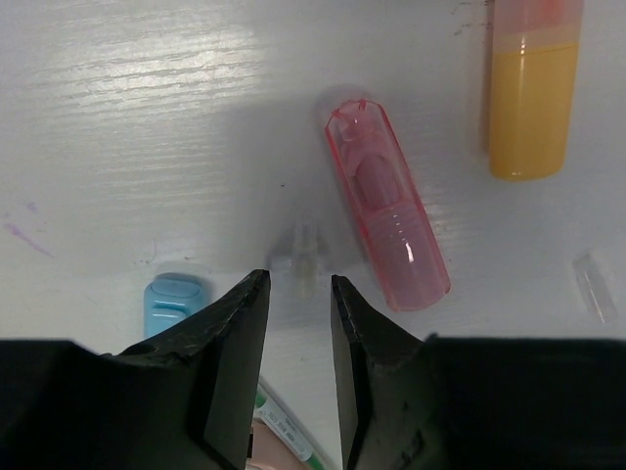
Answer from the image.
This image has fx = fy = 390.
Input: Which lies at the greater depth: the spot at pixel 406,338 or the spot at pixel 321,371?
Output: the spot at pixel 321,371
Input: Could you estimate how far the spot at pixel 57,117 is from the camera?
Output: roughly 12.5 centimeters
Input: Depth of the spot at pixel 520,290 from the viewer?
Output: roughly 16.8 centimeters
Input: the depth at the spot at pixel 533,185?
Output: roughly 14.5 centimeters
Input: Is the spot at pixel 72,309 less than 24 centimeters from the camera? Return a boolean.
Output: true
